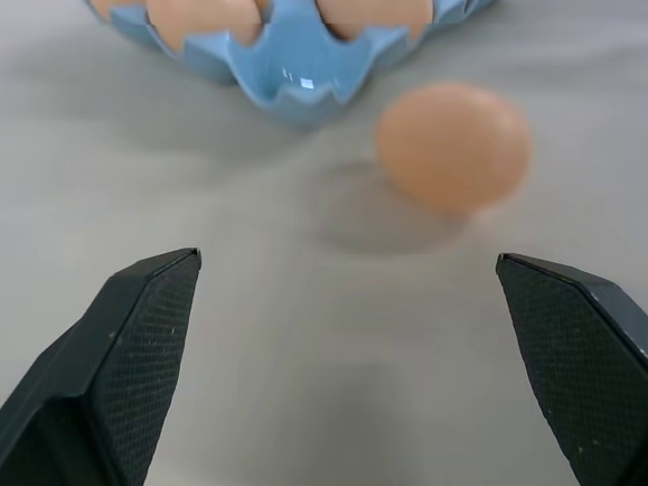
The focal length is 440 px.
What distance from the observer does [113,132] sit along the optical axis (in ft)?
0.591

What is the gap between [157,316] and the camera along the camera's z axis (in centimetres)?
7.5

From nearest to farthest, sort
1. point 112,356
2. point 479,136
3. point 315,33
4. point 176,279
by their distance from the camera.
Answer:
point 112,356 < point 176,279 < point 479,136 < point 315,33

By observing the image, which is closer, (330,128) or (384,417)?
(384,417)

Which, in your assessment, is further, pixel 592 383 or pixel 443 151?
pixel 443 151

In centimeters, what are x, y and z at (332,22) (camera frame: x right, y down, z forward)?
(0.4, -8.9, 17.6)

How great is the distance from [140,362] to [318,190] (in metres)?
0.103

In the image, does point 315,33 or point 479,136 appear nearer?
point 479,136

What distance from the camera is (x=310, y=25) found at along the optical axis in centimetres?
17.3

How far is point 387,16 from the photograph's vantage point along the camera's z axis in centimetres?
16.7

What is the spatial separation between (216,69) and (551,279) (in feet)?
0.452

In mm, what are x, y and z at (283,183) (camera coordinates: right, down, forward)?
(-15, -22, 163)

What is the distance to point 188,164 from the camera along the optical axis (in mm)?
170

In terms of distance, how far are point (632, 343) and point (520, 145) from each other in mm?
82

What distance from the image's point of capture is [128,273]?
0.252 feet

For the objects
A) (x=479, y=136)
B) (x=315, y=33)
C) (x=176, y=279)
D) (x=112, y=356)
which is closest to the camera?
(x=112, y=356)

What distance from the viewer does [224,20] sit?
0.537 feet

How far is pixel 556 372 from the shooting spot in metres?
0.078

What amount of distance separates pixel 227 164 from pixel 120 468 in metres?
0.124

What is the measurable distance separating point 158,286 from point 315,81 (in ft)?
0.410

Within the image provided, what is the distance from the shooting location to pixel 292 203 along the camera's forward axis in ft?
0.514

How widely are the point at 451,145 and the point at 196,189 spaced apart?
0.090 meters

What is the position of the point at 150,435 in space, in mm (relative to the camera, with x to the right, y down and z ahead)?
(-29, 32, 72)
